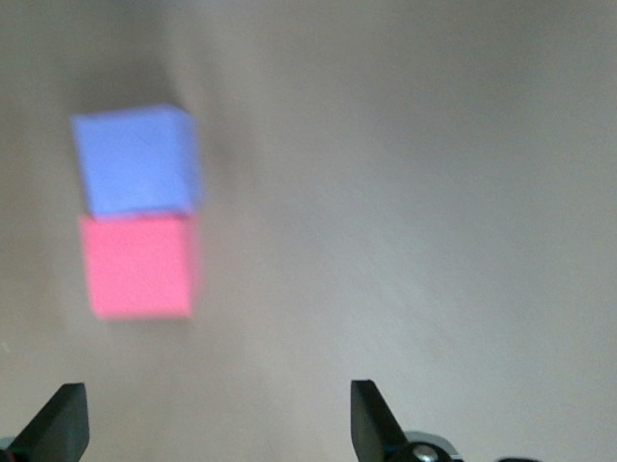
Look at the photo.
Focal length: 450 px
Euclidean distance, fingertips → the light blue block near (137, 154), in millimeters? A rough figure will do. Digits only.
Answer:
144
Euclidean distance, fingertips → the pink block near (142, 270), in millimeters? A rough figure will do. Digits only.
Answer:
120
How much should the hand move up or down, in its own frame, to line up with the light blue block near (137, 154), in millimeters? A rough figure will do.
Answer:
up: 87
